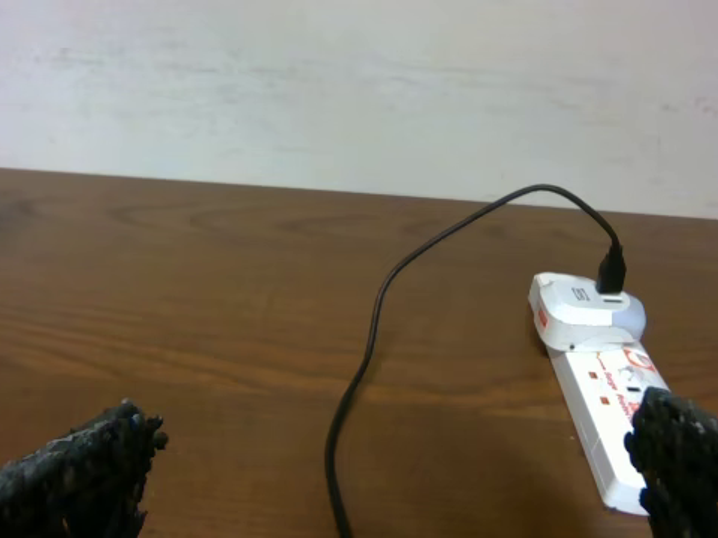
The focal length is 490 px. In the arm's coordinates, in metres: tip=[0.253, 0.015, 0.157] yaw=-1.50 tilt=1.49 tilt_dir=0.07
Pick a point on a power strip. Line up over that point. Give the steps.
Power strip: pixel (588, 323)
Going straight down, the gripper lands: below the image
Error right in the image ≈ 0.142 m
Error up in the image ≈ 0.196 m
Image right, in the arm's axes = (cos(yaw), sin(yaw)) = (cos(-1.50), sin(-1.50)) = (0.071, -0.997)
Image up, in the arm's axes = (-sin(yaw), cos(yaw)) = (0.997, 0.071)
Move = error right × image right + error up × image up = 0.142 × (0.071, -0.997) + 0.196 × (0.997, 0.071) = (0.205, -0.128) m
Goal = tip + move = (0.253, 0.015) + (0.205, -0.128) = (0.458, -0.113) m
Distance to move = √(0.205² + (-0.128)²) = 0.242 m
Lined up already (within 0.02 m)? 0.242 ≥ 0.02, so no
